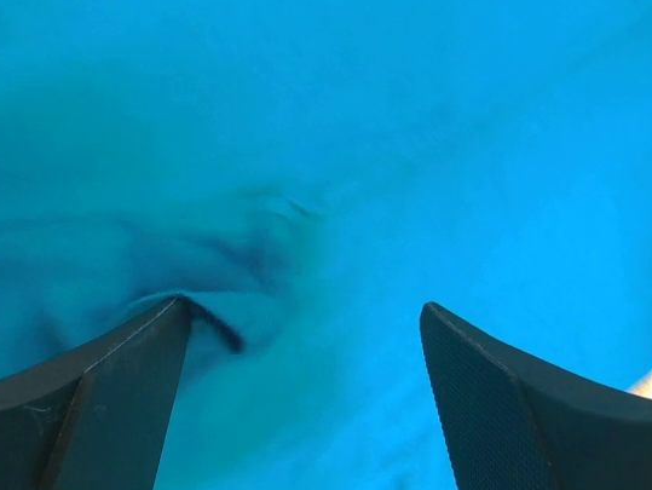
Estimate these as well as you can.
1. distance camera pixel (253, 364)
18.2 cm
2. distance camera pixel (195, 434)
17.8 cm
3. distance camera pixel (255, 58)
15.7 cm
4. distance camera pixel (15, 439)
6.0 cm
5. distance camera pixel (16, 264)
13.8 cm
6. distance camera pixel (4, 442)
5.8 cm
